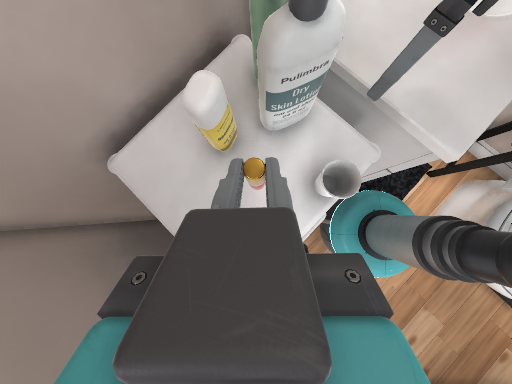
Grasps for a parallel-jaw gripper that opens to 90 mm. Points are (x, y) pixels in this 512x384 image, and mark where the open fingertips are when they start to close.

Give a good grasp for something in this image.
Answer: [[182, 92], [237, 118]]

